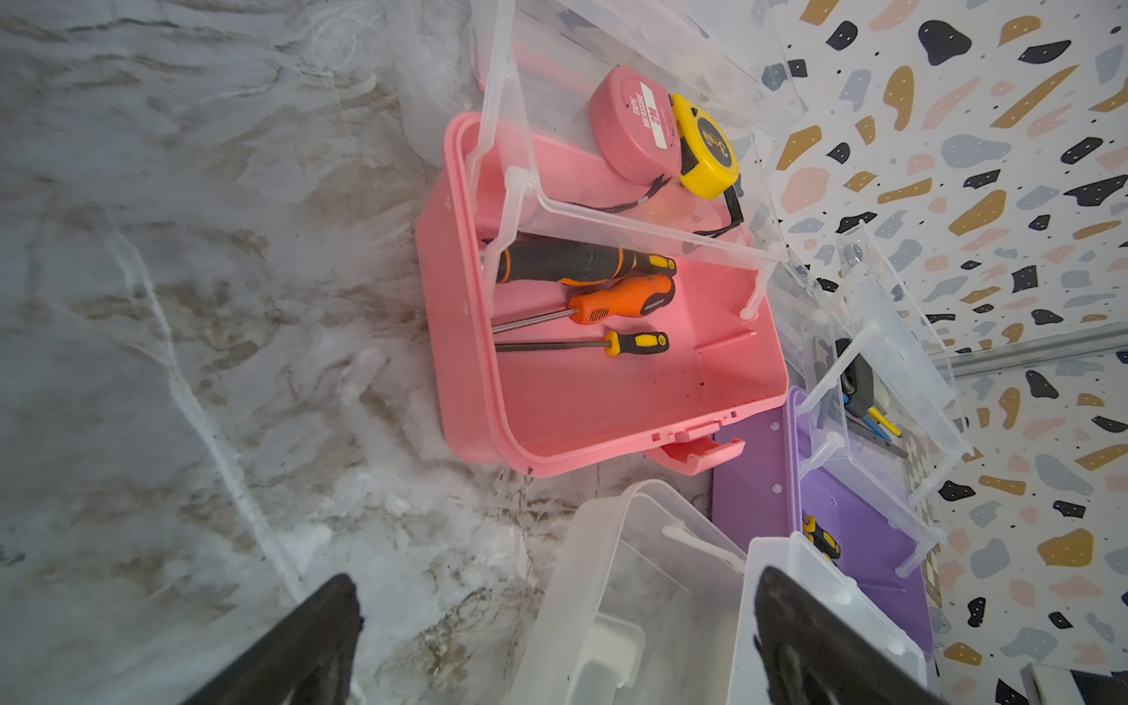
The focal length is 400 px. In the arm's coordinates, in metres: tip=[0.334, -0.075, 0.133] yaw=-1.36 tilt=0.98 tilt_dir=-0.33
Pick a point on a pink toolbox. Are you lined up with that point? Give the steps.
Pink toolbox: at (546, 412)
Going straight down, the gripper lands at: (400, 552)
Gap right in the picture: about 0.082 m
Gap up in the picture: about 0.073 m
Picture right, in the arm's axes = (cos(yaw), sin(yaw)) = (cos(-1.36), sin(-1.36)) = (0.209, -0.978)
Picture up, in the arm's axes = (-sin(yaw), cos(yaw)) = (0.978, 0.209)
Move = gap right * picture right + gap up * picture up = 0.082 * (0.209, -0.978) + 0.073 * (0.978, 0.209) = (0.089, -0.065) m
Target = tip + move = (0.334, -0.075) + (0.089, -0.065) = (0.423, -0.140) m
Distance to move = sqrt(0.089^2 + (-0.065)^2) = 0.110 m
Lined up (within 0.02 m)? 0.110 >= 0.02, so no
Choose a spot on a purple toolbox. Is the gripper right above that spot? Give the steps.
Purple toolbox: at (758, 503)
Going straight down, the gripper lands at: (400, 552)
Gap right in the picture: about 0.250 m
Gap up in the picture: about 0.022 m
Picture right, in the arm's axes = (cos(yaw), sin(yaw)) = (cos(-1.36), sin(-1.36)) = (0.209, -0.978)
Picture up, in the arm's axes = (-sin(yaw), cos(yaw)) = (0.978, 0.209)
Move = gap right * picture right + gap up * picture up = 0.250 * (0.209, -0.978) + 0.022 * (0.978, 0.209) = (0.074, -0.240) m
Target = tip + move = (0.334, -0.075) + (0.074, -0.240) = (0.408, -0.315) m
Distance to move = sqrt(0.074^2 + (-0.240)^2) = 0.251 m
Lined up (within 0.02 m)? 0.251 >= 0.02, so no
